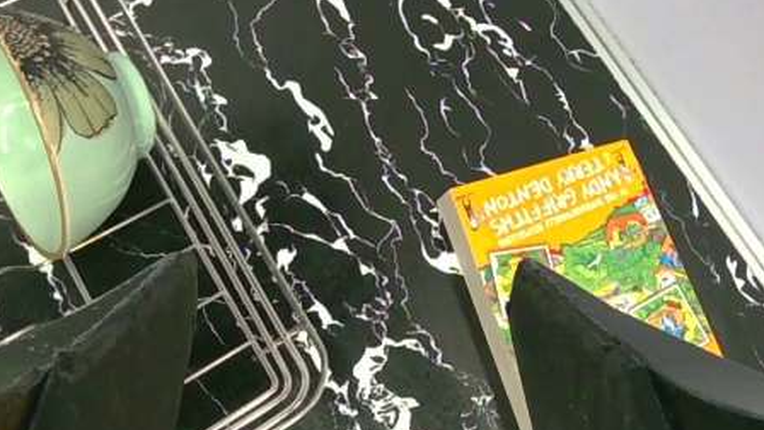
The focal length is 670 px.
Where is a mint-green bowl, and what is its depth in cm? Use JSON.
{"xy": [62, 111], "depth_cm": 26.3}
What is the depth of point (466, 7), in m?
0.469
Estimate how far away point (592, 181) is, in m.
0.417
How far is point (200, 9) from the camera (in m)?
0.434
